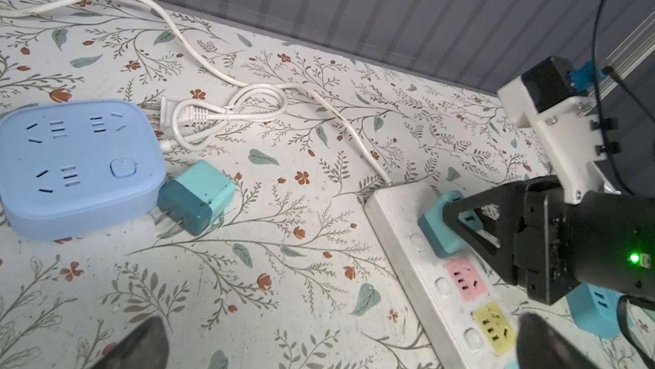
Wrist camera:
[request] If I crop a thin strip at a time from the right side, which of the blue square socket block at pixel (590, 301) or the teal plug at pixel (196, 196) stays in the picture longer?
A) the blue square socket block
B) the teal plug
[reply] B
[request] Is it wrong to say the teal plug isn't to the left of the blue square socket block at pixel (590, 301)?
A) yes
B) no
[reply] A
